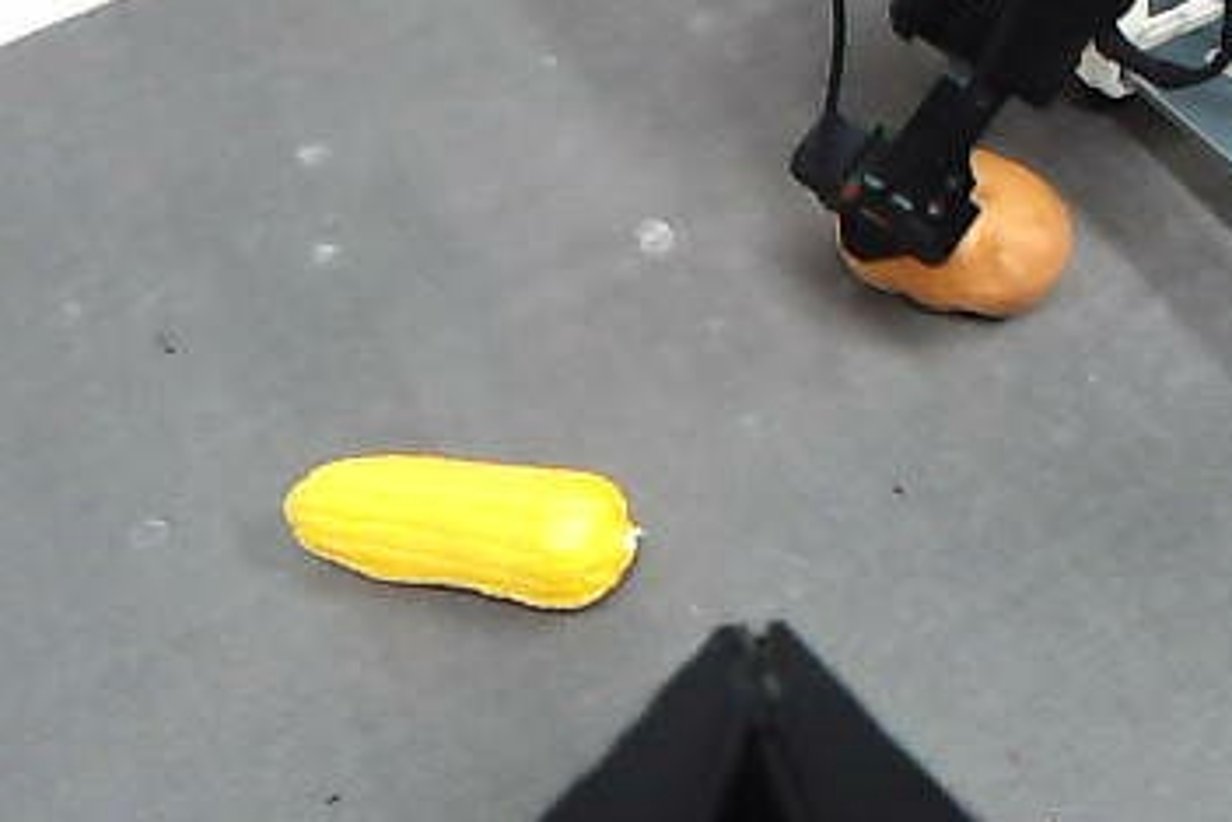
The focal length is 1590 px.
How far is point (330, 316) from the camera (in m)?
0.673
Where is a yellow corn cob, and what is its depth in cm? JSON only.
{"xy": [540, 536], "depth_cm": 53.0}
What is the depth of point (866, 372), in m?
0.607
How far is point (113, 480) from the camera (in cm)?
62.9
